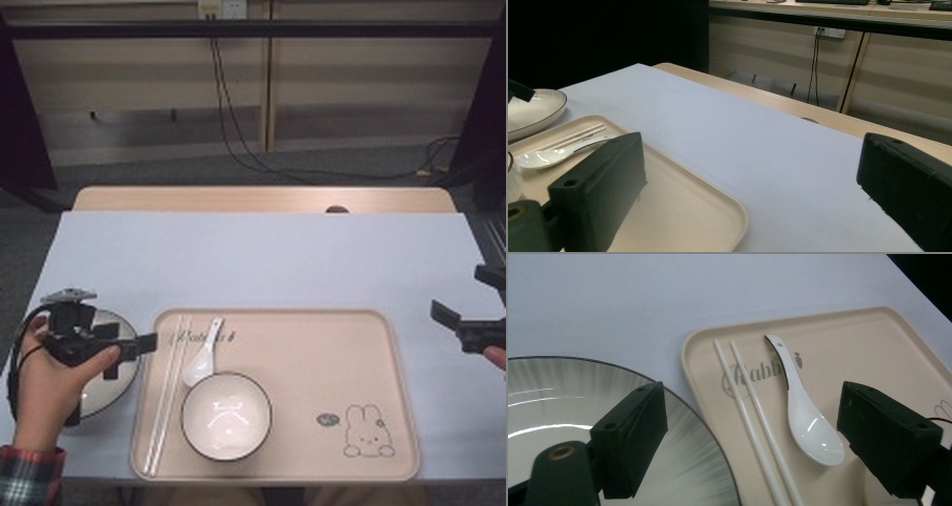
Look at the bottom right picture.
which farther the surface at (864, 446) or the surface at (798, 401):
The surface at (798, 401).
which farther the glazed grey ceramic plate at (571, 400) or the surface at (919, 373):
The surface at (919, 373).
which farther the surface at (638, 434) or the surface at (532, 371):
The surface at (532, 371).
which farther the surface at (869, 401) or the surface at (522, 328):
The surface at (522, 328).
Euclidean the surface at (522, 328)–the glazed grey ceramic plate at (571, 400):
7 cm.
